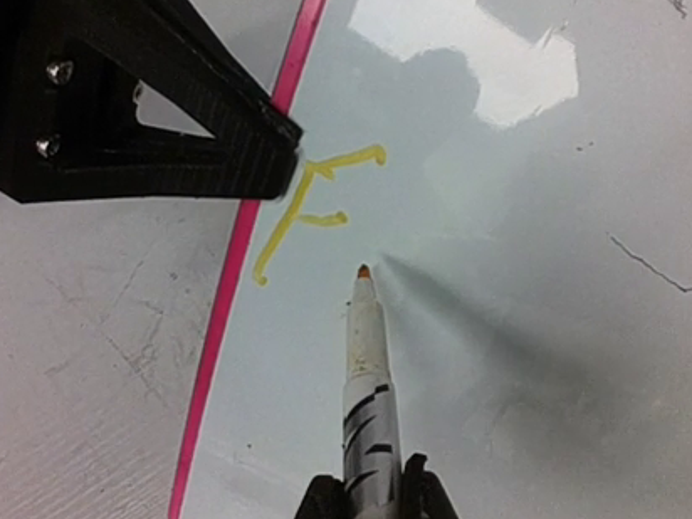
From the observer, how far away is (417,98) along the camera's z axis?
0.392 ft

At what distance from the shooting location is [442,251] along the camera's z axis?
13.1 centimetres

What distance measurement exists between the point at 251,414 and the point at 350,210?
83 millimetres

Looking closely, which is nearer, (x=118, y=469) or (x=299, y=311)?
(x=299, y=311)

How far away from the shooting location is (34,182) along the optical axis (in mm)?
139

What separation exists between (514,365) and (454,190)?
0.149 ft

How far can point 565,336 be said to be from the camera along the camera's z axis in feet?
0.415

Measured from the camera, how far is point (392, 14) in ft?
0.374

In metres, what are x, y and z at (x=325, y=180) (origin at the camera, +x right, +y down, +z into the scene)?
(-0.005, -0.019, 0.137)

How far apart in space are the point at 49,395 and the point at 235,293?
0.696 ft

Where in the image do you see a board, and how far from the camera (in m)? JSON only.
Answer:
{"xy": [618, 358], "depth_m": 0.123}

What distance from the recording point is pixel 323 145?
0.439ft

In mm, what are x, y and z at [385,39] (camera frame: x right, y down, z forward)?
(8, -47, 117)

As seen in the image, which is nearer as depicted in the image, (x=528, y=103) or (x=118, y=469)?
(x=528, y=103)

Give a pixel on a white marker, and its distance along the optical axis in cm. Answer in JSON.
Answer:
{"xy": [370, 383], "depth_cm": 10.4}

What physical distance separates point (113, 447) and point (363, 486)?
0.837 feet

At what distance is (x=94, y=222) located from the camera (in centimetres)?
35.9

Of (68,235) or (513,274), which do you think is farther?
(68,235)

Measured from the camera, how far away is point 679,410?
12.1 cm
